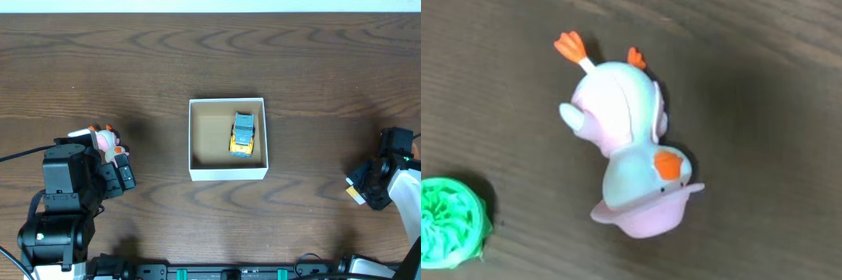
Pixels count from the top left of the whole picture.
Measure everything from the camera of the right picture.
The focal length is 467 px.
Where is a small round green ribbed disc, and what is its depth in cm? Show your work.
Location: (438, 220)
Edges: (439, 177), (439, 269)
Span in the image = 269 - 177 = 92 px
Physical span ≈ 5.2 cm
Distance = focal length × physical span / span in the image = 467 × 5.2 / 92 = 26.4 cm
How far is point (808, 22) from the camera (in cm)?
34.0
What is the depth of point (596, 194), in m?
0.30
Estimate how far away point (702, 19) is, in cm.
33.2
